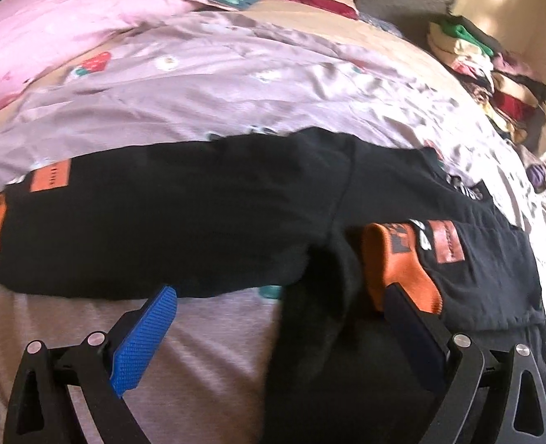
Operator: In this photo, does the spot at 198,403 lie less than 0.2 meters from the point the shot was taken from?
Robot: Yep
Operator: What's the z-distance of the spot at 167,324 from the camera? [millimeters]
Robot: 97 millimeters
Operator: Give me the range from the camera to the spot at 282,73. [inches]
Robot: 13.0 inches
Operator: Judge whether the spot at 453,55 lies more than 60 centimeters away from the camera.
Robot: Yep
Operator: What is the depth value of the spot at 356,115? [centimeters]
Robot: 31.2 centimeters
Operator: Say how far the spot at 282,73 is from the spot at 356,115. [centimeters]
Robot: 12.6 centimeters
